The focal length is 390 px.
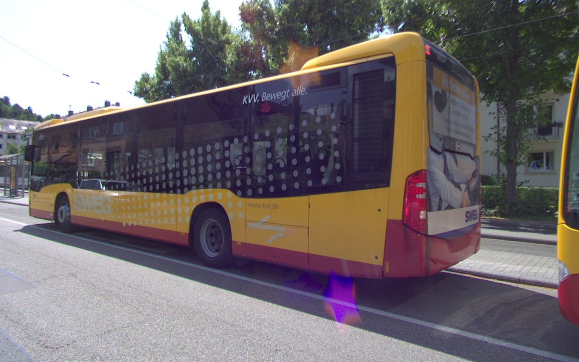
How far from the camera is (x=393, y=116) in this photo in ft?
13.7

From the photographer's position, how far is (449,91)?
4745 mm

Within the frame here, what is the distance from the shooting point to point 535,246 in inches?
367

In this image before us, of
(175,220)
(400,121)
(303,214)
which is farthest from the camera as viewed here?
(175,220)

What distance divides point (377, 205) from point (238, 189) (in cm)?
221

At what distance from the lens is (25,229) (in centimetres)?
1077

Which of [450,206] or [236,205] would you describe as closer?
[450,206]

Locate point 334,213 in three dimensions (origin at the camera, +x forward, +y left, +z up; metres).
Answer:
(4.70, -0.53, -0.38)

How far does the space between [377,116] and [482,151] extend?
2323mm

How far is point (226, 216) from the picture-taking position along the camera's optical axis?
19.2 feet

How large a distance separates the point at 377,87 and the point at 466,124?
1.40 meters

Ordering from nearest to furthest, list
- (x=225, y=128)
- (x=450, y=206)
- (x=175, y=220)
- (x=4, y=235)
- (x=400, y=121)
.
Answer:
(x=400, y=121) → (x=450, y=206) → (x=175, y=220) → (x=225, y=128) → (x=4, y=235)

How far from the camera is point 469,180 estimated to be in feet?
17.1

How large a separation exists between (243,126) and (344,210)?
9.68 ft

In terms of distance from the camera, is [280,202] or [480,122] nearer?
[280,202]

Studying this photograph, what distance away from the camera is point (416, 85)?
13.5 ft

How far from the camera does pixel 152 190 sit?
7219 mm

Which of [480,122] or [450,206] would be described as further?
[480,122]

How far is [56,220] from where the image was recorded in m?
9.96

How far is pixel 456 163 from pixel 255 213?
267cm

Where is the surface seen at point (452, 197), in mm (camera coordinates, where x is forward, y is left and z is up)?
(4632, -1885, -184)

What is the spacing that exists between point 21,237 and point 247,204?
23.4ft

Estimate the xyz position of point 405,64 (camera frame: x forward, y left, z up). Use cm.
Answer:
(418, -123, 121)
